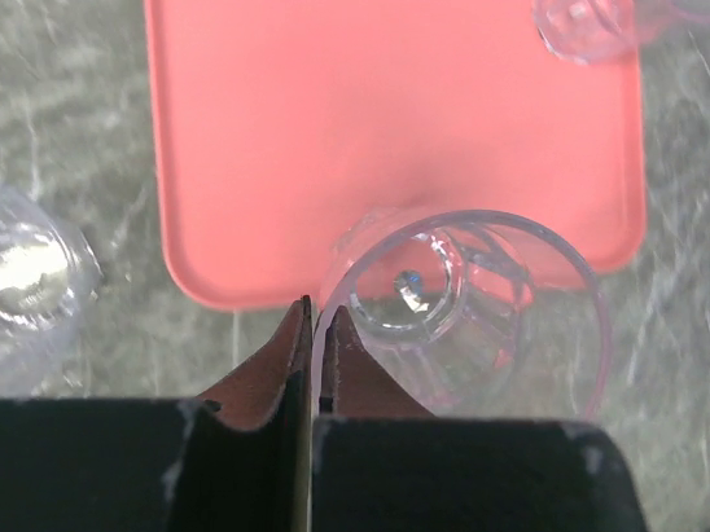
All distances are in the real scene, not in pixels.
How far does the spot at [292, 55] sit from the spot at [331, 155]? Looks like 6.0 centimetres.
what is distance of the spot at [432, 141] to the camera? It's roughly 30.6 centimetres from the lens.
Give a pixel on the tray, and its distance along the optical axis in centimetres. [360, 96], 29.2 centimetres
